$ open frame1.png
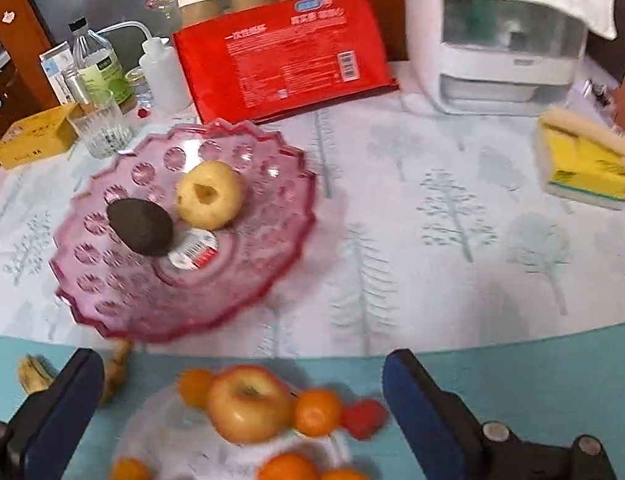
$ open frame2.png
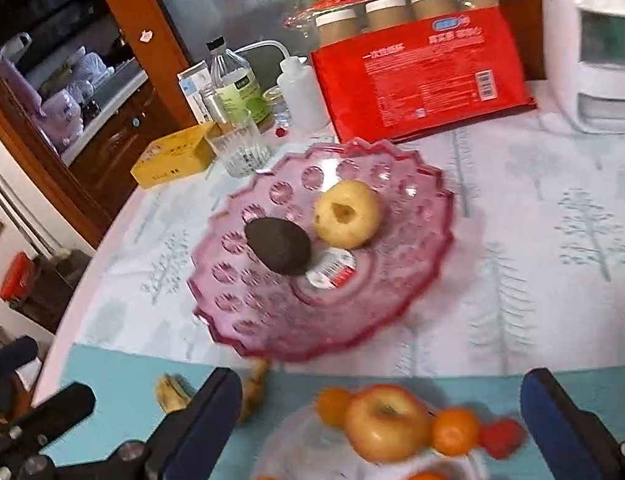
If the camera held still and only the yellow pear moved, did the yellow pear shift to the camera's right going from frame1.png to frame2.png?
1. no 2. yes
2
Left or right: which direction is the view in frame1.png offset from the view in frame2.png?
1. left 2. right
2
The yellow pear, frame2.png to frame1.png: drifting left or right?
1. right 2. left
2
